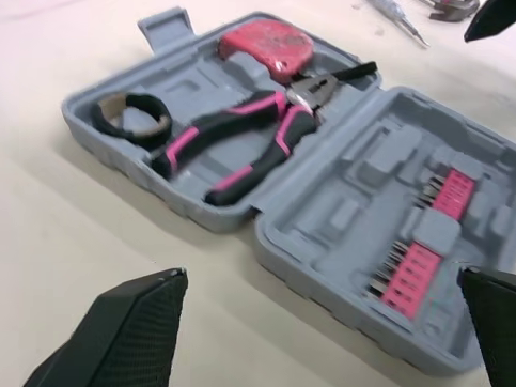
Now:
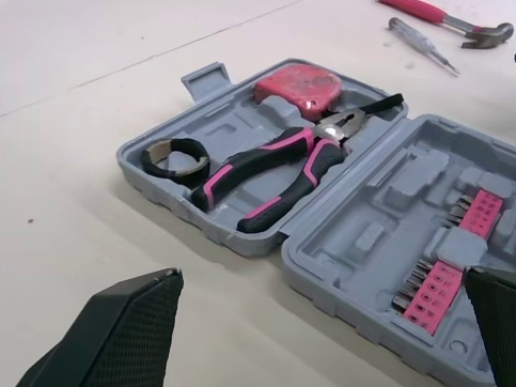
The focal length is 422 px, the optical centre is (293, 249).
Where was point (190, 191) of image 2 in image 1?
[150, 155]
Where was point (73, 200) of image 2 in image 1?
[8, 157]
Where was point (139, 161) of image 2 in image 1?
[89, 117]
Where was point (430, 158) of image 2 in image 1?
[403, 134]
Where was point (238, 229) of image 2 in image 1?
[206, 201]
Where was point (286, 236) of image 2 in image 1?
[259, 211]
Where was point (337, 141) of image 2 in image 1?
[309, 109]
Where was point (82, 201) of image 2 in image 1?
[20, 159]
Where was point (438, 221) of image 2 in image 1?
[411, 200]
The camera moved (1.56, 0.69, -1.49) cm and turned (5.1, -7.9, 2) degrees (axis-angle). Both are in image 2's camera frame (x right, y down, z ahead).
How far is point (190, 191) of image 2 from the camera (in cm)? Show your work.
Match in image 1: (150, 155)
Lens distortion: small
Corrected for the turn = (150, 155) rotated by (-5.1, 7.9, -2) degrees = (212, 200)
Shift in x = 212 - 190 = 22 px
Pixels from centre = 212 - 293 = -81 px
Depth = (focal length * move right - pixels from centre * move ahead) / shift = (422 * 1.56 - (-81) * (-1.49)) / 22 = (658.32 - 120.69) / 22 = 537.63 / 22 = 24.4 cm
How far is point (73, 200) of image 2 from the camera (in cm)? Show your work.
Match in image 1: (8, 157)
Lens distortion: small
Corrected for the turn = (8, 157) rotated by (-5.1, 7.9, -2) degrees = (87, 209)
Shift in x = 87 - 73 = 14 px
Pixels from centre = 87 - 293 = -206 px
Depth = (focal length * move right - pixels from centre * move ahead) / shift = (422 * 1.56 - (-206) * (-1.49)) / 14 = (658.32 - 306.94) / 14 = 351.38 / 14 = 25.1 cm
